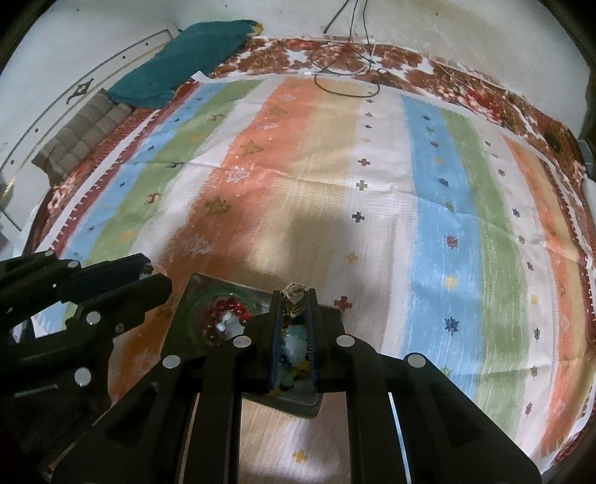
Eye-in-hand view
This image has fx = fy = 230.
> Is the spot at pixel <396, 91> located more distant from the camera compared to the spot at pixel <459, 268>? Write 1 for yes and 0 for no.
1
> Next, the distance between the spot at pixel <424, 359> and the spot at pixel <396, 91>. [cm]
66.4
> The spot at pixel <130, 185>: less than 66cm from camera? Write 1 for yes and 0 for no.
1
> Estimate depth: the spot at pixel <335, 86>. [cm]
48.2
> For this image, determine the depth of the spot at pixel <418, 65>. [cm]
53.3
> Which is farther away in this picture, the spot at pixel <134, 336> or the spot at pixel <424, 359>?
spot at pixel <134, 336>
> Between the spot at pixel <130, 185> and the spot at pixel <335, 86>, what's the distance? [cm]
52.9
